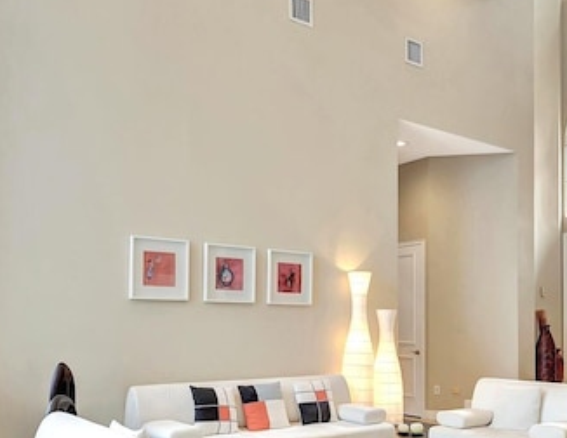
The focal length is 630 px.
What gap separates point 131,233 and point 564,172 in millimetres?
6633

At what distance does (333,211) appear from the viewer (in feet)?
20.4

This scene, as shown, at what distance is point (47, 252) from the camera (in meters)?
4.77

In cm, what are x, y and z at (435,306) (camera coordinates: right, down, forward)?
(204, 117, 811)

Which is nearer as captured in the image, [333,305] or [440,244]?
[333,305]

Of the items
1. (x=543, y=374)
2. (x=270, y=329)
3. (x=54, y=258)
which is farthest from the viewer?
(x=543, y=374)

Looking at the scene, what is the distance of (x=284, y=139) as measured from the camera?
5.99 meters

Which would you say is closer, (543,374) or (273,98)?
(273,98)

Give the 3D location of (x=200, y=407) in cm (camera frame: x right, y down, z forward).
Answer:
(-64, 148, 486)

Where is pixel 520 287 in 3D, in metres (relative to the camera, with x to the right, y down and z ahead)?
(2.90, 0.83, 7.29)

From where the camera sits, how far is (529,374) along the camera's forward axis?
23.6 feet

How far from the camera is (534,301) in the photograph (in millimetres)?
7708

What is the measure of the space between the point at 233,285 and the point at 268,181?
3.33 feet

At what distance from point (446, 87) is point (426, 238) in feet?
6.97

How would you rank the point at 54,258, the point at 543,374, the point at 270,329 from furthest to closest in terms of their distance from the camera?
the point at 543,374
the point at 270,329
the point at 54,258

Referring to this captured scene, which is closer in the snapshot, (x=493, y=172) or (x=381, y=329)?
(x=381, y=329)

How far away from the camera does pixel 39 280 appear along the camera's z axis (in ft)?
15.5

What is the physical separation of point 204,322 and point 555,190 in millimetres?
5931

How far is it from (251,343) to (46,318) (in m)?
1.71

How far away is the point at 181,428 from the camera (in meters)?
4.35

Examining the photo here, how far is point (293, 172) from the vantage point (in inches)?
237

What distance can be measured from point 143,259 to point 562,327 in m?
6.38

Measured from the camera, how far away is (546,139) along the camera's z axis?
8751 mm
